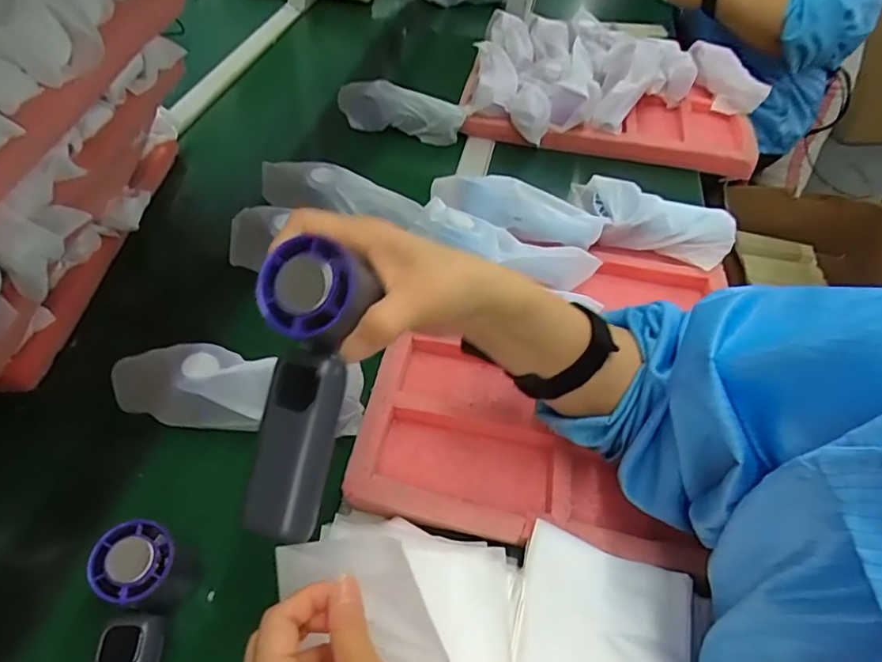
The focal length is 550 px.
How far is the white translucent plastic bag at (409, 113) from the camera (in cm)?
81.1
